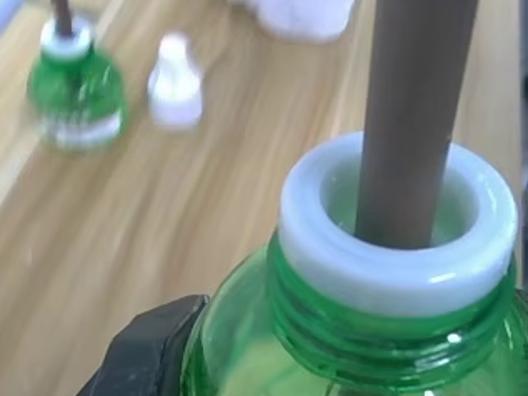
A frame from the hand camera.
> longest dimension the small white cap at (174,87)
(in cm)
Taking its longest dimension, the small white cap at (174,87) measures about 4.4 centimetres.
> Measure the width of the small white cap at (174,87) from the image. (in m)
The real width of the small white cap at (174,87) is roughly 0.024 metres.
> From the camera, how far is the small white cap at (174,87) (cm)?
The distance from the camera to the small white cap at (174,87) is 31.2 centimetres.
